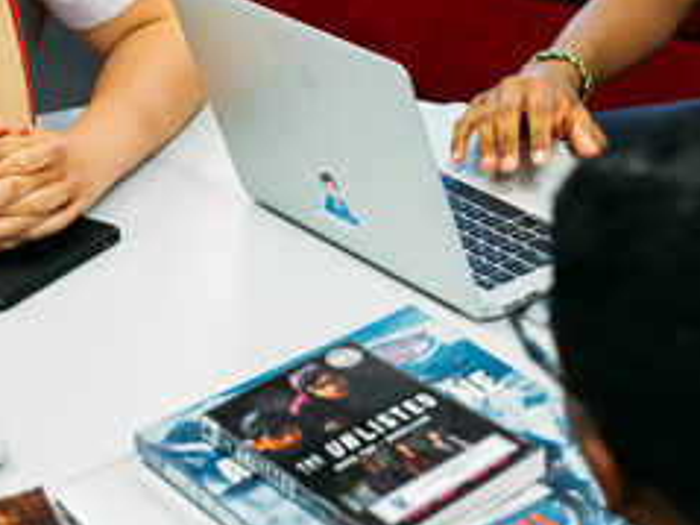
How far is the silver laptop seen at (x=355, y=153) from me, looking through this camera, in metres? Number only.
1.87

